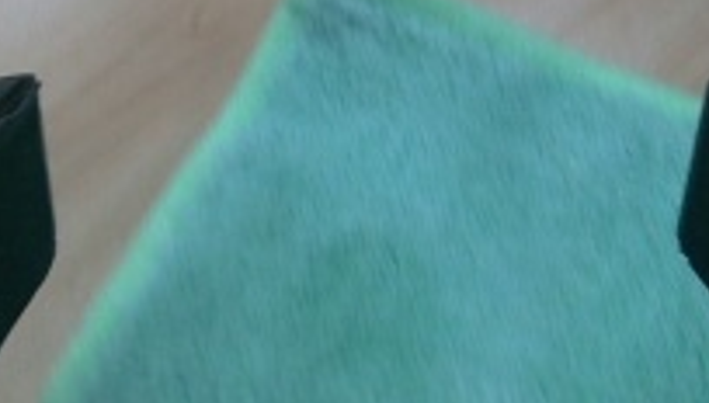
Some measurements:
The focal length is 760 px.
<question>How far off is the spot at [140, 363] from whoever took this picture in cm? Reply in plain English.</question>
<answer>Somewhere near 14.4 centimetres.</answer>
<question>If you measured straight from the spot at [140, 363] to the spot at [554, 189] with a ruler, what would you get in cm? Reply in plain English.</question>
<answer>Estimated: 9.1 centimetres.</answer>
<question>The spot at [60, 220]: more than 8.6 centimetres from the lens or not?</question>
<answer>yes</answer>
